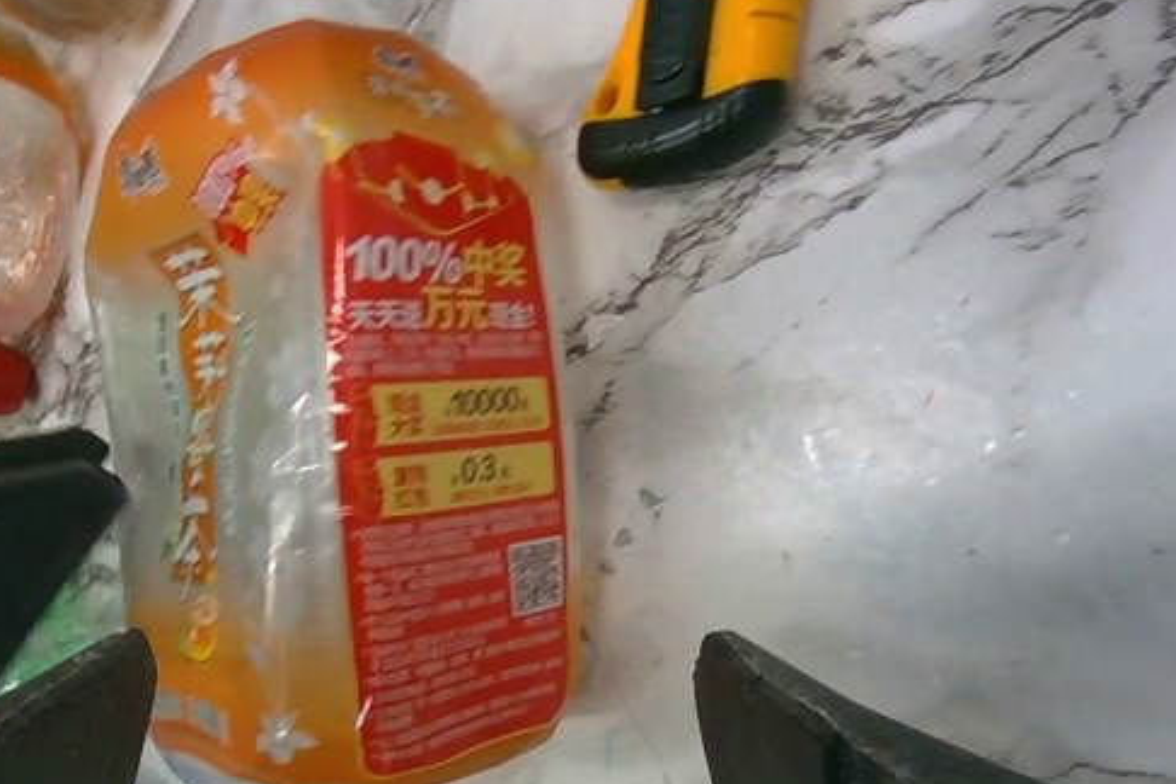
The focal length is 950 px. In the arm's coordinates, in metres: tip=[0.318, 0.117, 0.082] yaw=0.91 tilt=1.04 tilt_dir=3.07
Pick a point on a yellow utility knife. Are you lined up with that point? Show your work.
Yellow utility knife: at (695, 88)
Where the gripper would land, going straight down: (539, 630)
Offset right in the image ~ 0.021 m
Offset up in the image ~ 0.094 m
Image right, in the arm's axes = (cos(yaw), sin(yaw)) = (cos(0.91), sin(0.91)) = (0.614, 0.790)
Image up, in the arm's axes = (-sin(yaw), cos(yaw)) = (-0.790, 0.614)
Move = offset right * image right + offset up * image up = 0.021 * (0.614, 0.790) + 0.094 * (-0.790, 0.614) = (-0.061, 0.074) m
Goal = tip + move = (0.318, 0.117) + (-0.061, 0.074) = (0.257, 0.191) m
Distance to move = sqrt((-0.061)**2 + 0.074**2) = 0.096 m
Lined up (within 0.02 m)? 0.096 >= 0.02, so no
